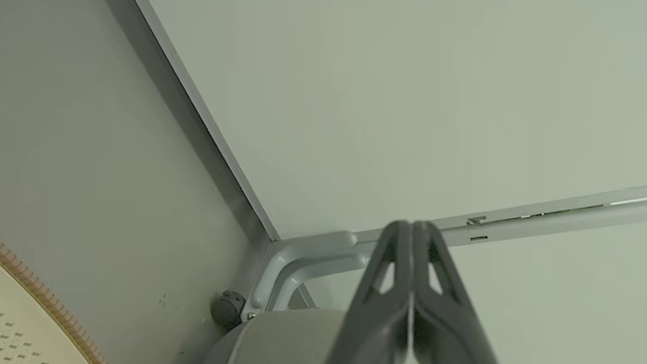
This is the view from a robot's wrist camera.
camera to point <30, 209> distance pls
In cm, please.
About 58.7 centimetres.

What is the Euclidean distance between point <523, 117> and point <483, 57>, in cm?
Straight line: 12.4 centimetres.

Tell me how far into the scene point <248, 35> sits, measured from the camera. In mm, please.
728 millimetres or so.

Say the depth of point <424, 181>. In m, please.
Roughly 0.814 metres from the viewpoint.

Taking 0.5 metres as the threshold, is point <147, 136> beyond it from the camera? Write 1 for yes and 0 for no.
1

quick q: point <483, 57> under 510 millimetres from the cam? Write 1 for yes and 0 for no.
0

